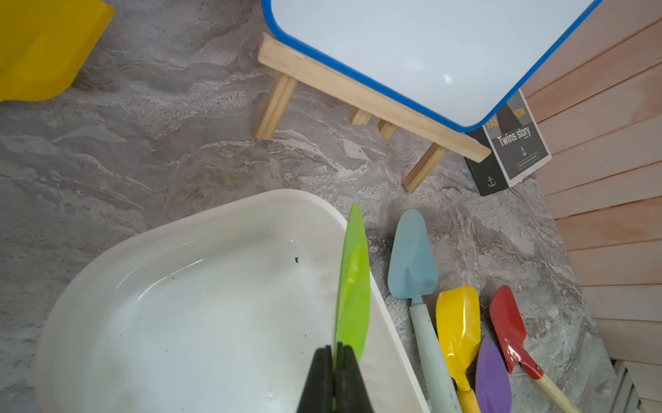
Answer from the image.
> From where this photo was taken, how far away is the point at (x=292, y=116)?
The depth is 0.254 m.
> What's the z-distance of the point at (x=246, y=352) from the camera?
It's roughly 0.181 m from the lens.
> Which lies at the greater depth: the point at (x=123, y=289) or the point at (x=272, y=91)?
My answer is the point at (x=272, y=91).
> I need the actual distance from the point at (x=483, y=35) to the point at (x=246, y=352), not the on-screen one.
Close to 0.272 m.
